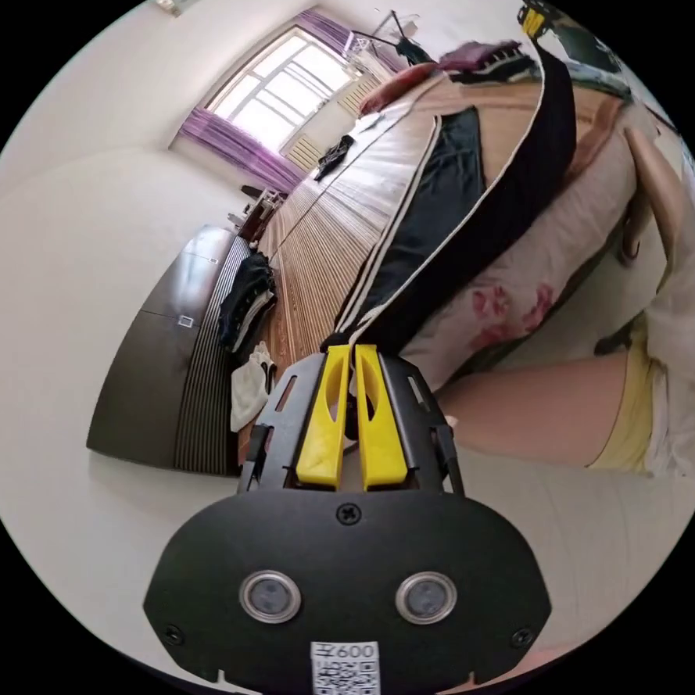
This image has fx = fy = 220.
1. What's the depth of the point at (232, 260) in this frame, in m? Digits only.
2.230
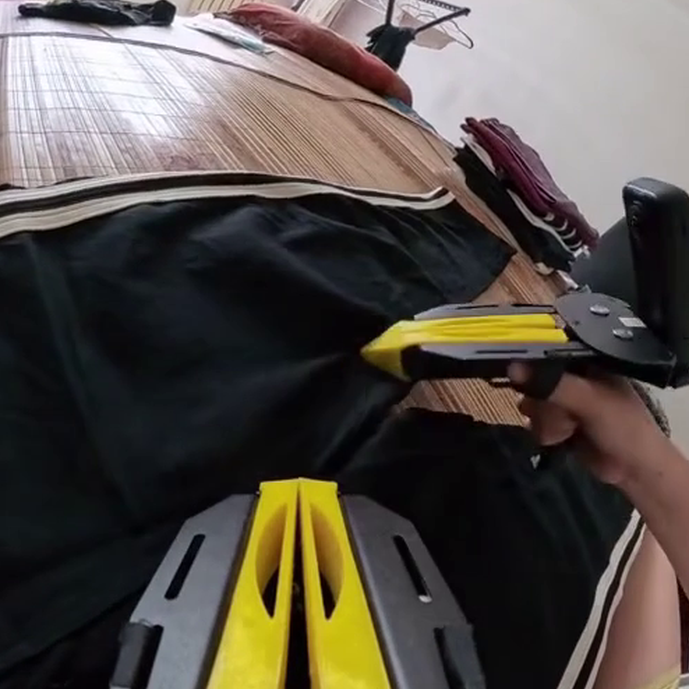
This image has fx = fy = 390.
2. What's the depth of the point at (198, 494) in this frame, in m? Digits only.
0.203
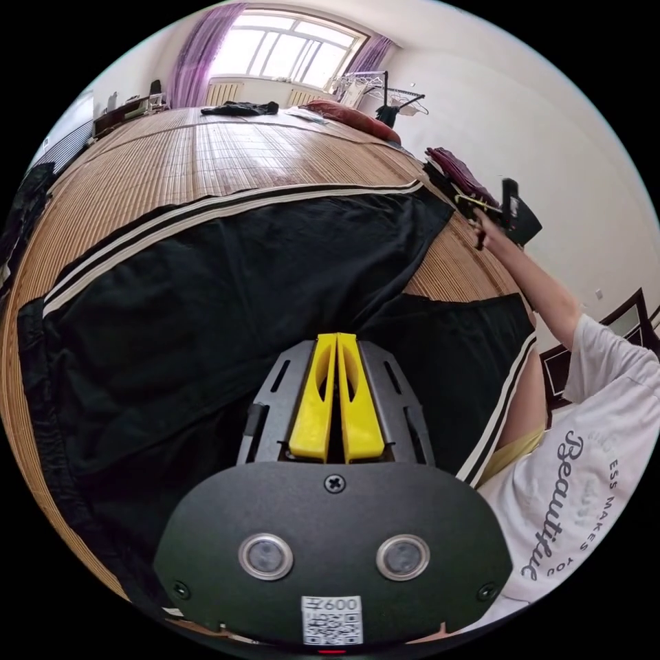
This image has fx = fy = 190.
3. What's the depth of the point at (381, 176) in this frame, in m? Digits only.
0.662
